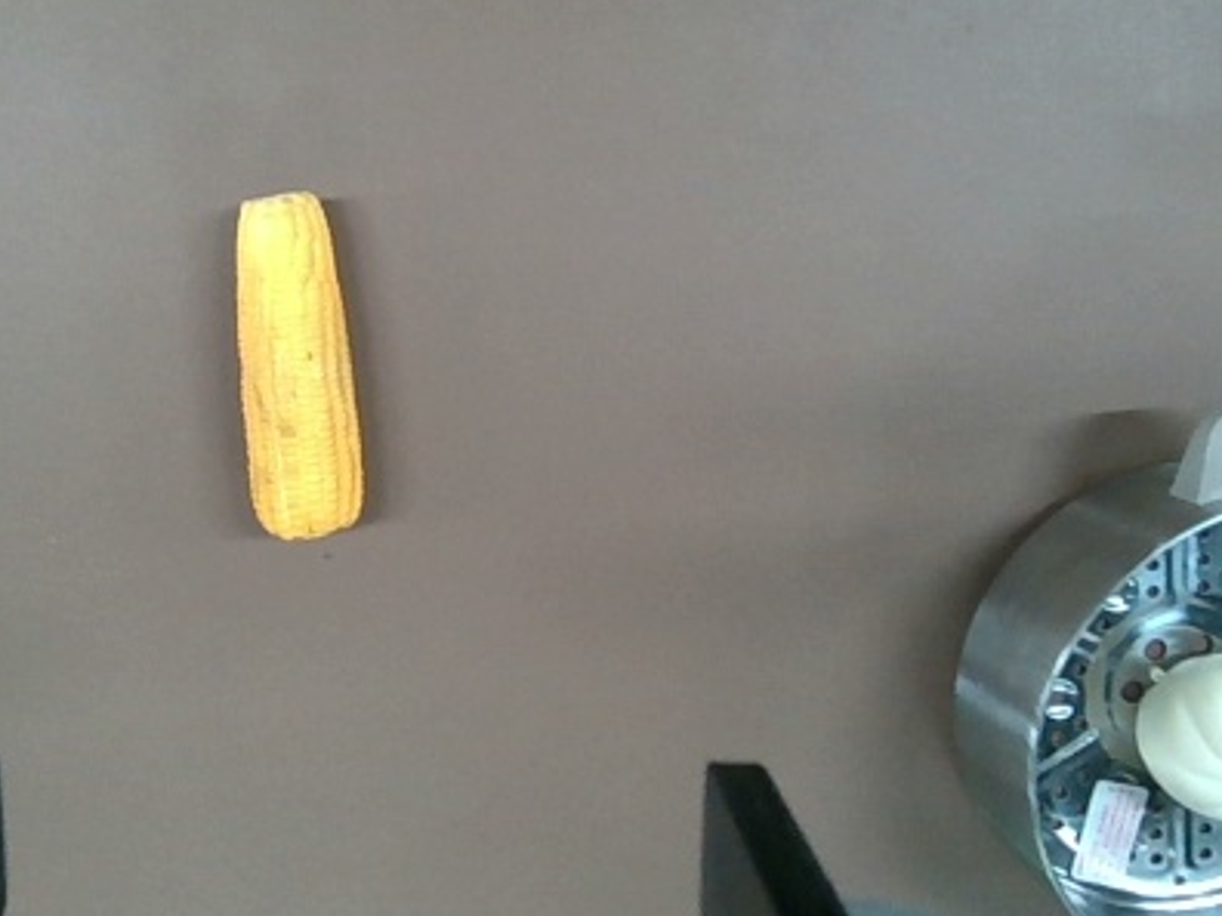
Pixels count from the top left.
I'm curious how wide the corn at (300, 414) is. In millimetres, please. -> 48mm
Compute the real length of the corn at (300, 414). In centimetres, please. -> 15.5cm
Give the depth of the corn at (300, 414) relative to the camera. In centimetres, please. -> 52.8cm
